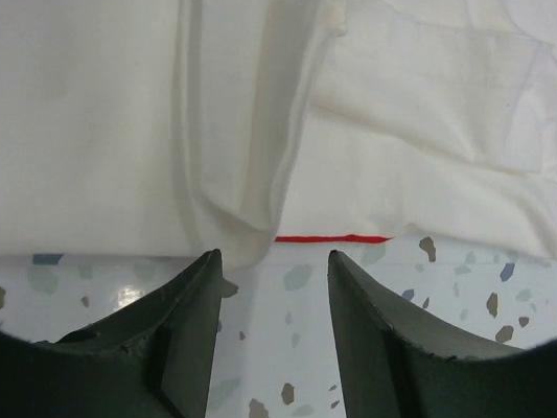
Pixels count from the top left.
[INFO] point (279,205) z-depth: 20 centimeters
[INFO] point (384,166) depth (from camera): 24 centimeters
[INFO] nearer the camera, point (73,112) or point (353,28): point (73,112)
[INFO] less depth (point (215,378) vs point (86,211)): point (86,211)
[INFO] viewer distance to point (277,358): 23 centimeters
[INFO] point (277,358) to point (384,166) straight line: 12 centimeters
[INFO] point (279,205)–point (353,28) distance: 10 centimeters
